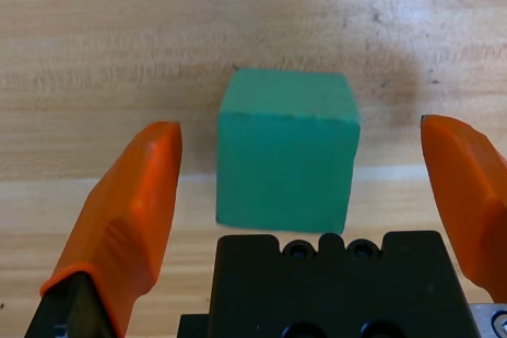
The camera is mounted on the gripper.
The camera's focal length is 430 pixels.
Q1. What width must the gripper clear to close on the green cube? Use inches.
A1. ~1.5 inches

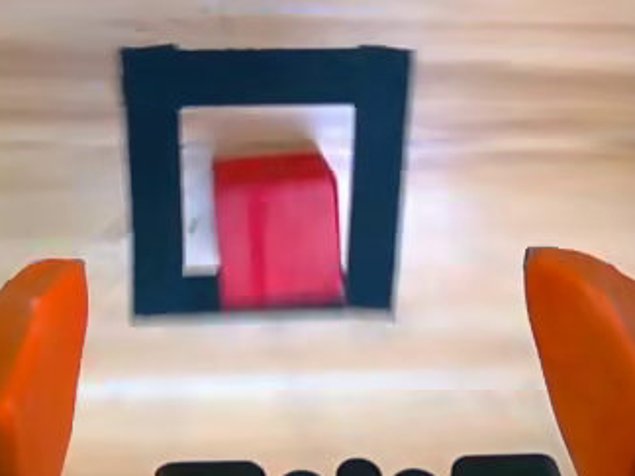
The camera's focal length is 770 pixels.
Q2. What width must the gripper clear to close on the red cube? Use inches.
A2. ~1.7 inches

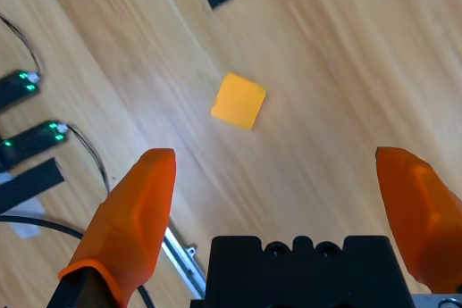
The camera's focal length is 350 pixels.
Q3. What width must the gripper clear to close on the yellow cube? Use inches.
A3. ~1.6 inches

